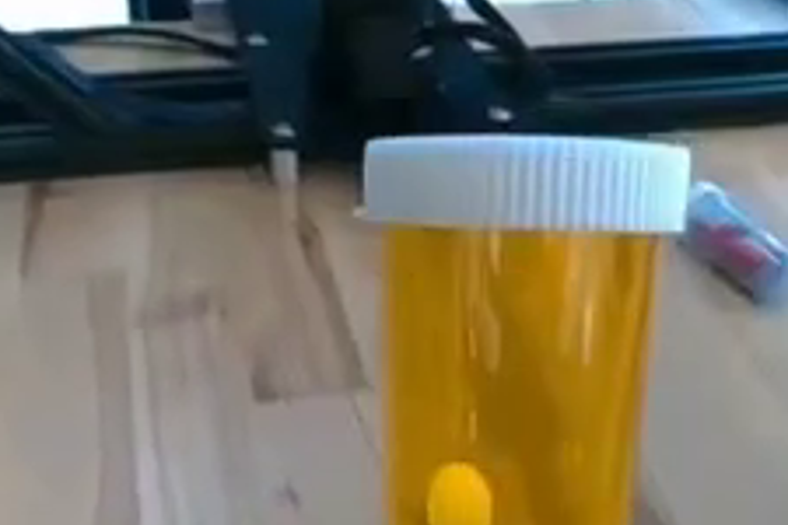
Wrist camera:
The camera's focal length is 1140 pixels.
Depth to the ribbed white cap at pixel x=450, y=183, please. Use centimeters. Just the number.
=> 8.9
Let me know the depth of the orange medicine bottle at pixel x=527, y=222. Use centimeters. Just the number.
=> 8.8
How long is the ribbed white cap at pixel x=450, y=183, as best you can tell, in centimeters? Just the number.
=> 2.6
